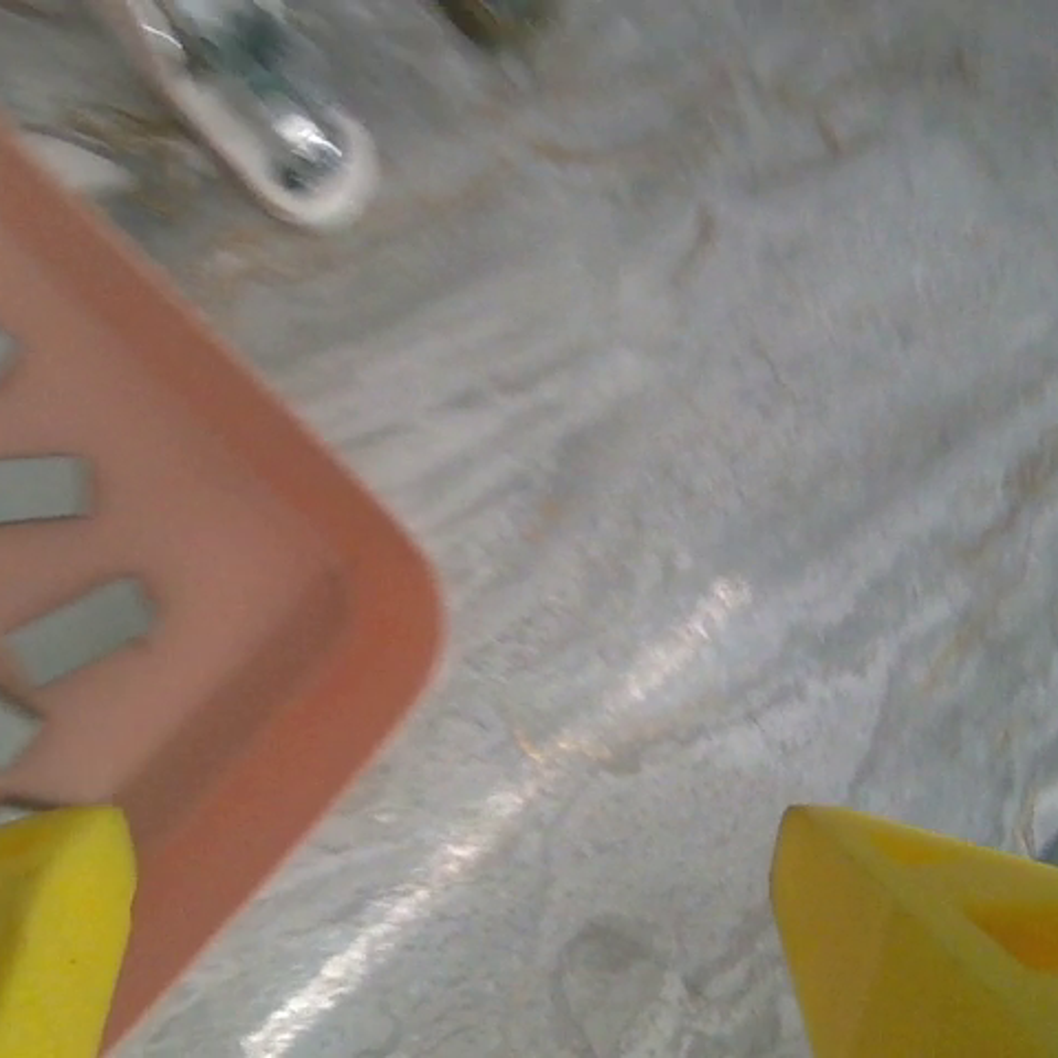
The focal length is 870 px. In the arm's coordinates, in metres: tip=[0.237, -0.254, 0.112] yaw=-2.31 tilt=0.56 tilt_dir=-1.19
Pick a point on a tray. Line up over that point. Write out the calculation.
Tray: pixel (289, 651)
Spot straight below the gripper: (357, 742)
Offset right in the image ≈ -0.009 m
Offset up in the image ≈ 0.014 m
Image right, in the arm's axes = (cos(yaw), sin(yaw)) = (cos(-2.31), sin(-2.31)) = (-0.674, -0.739)
Image up, in the arm's axes = (-sin(yaw), cos(yaw)) = (0.739, -0.674)
Move = offset right * image right + offset up * image up = -0.009 * (-0.674, -0.739) + 0.014 * (0.739, -0.674) = (0.016, -0.003) m
New position = tip + move = (0.237, -0.254) + (0.016, -0.003) = (0.253, -0.257) m
Distance to move = sqrt(0.016^2 + (-0.003)^2) = 0.016 m
Lined up before the move (within 0.02 m)? 0.016 < 0.02, so yes
